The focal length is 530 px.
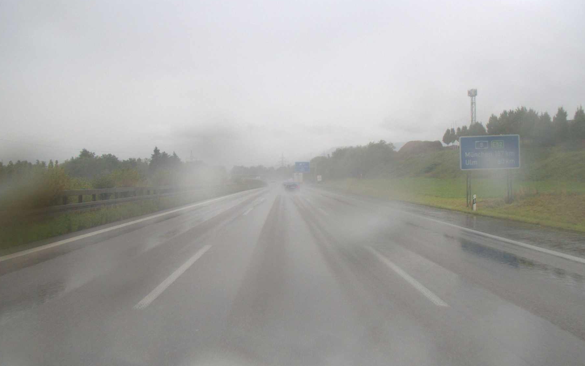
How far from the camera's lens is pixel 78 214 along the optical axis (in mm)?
16534

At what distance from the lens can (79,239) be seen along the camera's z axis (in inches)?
528

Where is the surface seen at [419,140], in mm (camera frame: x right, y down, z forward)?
(7721, -2438, 32048)

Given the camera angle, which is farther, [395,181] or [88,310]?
[395,181]

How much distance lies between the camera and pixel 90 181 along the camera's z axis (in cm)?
2355

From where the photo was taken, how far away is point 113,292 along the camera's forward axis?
720 centimetres

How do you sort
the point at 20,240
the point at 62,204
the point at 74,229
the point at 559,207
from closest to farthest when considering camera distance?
the point at 20,240 < the point at 74,229 < the point at 62,204 < the point at 559,207

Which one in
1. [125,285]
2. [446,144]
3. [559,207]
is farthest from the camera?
[446,144]

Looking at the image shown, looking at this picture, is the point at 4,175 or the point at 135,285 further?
the point at 4,175

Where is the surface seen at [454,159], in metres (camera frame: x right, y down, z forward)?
(9.71, -1.36, 31.66)

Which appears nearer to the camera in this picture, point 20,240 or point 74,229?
point 20,240

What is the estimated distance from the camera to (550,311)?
6.26 meters

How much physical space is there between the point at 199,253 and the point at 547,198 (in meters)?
23.7

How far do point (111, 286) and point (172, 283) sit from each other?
86 cm

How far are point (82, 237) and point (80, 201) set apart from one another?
5517mm

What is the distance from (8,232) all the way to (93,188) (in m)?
9.05

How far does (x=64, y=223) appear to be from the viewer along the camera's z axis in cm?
1523

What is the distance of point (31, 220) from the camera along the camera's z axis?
13.9 m

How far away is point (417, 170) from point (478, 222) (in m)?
6.08

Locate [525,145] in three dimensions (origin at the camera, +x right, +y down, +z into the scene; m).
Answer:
(13.74, -2.11, 31.00)

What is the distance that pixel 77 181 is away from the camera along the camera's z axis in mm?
21830

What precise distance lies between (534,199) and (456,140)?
541 centimetres

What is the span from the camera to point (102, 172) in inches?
829
